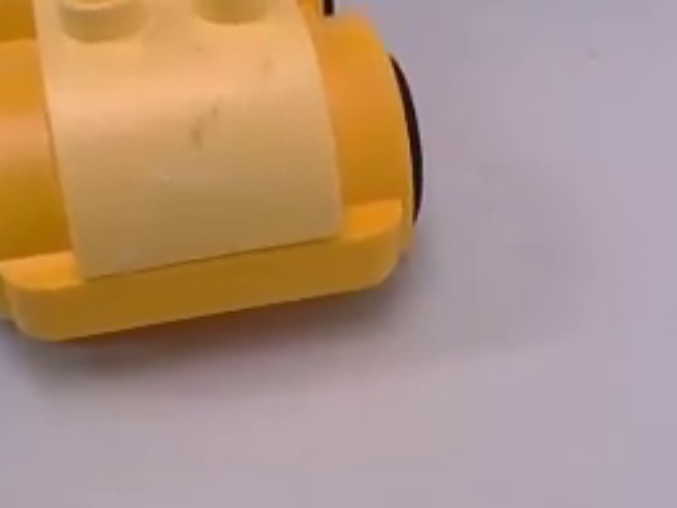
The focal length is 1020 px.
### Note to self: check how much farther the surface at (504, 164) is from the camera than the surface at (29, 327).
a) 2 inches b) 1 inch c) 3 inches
a

